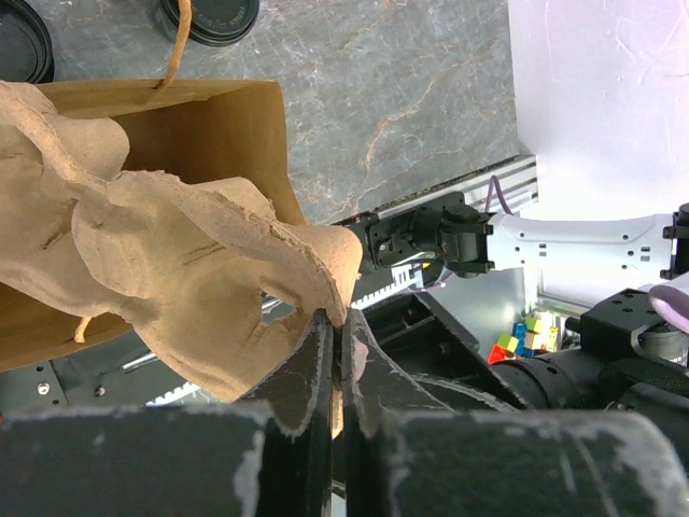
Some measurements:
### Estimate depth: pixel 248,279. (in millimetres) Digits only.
163

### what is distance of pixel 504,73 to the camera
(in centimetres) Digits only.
78.3

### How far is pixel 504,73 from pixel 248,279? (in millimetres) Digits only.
761

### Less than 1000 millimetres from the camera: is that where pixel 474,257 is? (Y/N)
Y

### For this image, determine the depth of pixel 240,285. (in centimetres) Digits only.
16.6

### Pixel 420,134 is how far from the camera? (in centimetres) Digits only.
69.7

